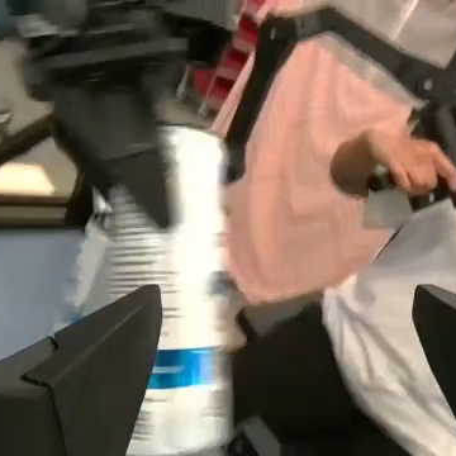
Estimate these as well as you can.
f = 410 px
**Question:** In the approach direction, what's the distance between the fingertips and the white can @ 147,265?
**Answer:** Roughly 7.3 centimeters.

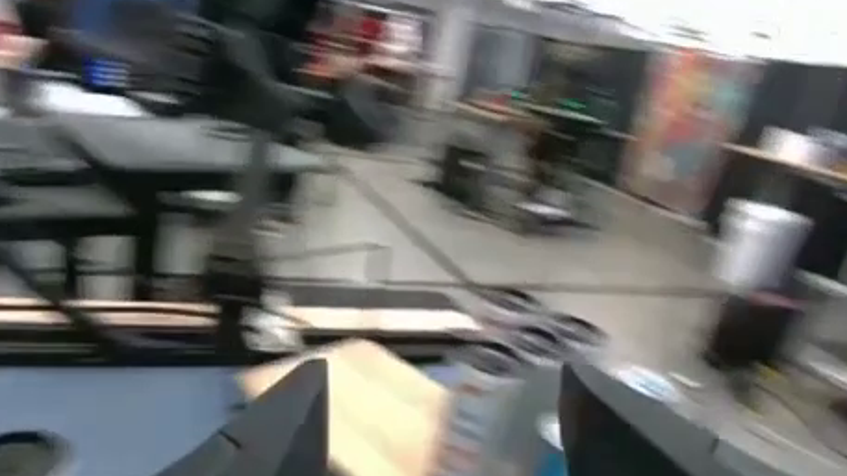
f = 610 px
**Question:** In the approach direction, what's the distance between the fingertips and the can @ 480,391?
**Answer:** Roughly 30.7 centimeters.

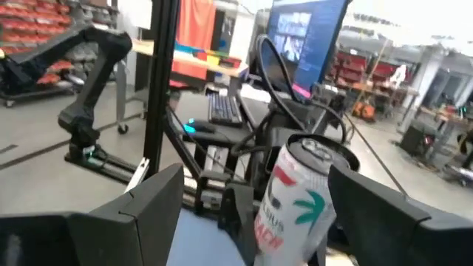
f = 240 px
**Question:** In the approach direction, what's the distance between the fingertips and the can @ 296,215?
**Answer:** Roughly 3.9 centimeters.

